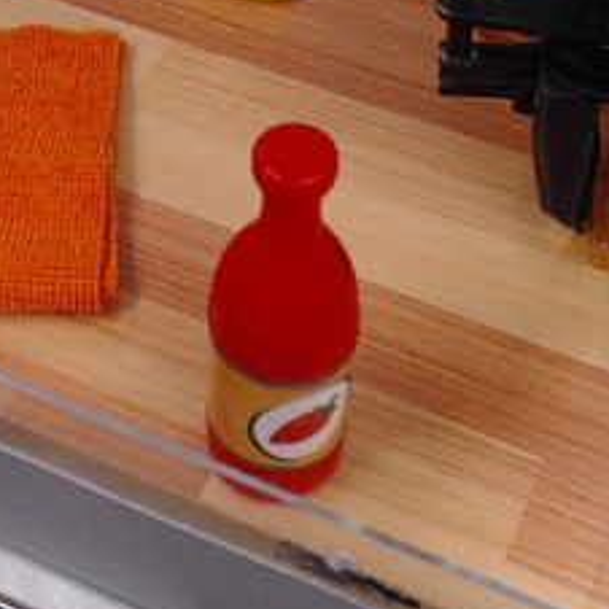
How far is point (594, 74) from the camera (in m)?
0.400
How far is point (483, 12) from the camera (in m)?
0.391
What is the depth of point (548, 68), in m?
0.396
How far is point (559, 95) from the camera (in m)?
0.393
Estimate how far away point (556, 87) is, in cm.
39.3
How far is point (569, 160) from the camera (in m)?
0.408
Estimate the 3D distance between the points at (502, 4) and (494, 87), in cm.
2.4
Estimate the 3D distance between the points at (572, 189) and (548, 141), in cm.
1.9
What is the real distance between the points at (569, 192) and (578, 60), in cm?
3.8
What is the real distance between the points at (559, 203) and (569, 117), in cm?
3.1
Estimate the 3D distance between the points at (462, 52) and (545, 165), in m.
0.036
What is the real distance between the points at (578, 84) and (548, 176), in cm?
3.1
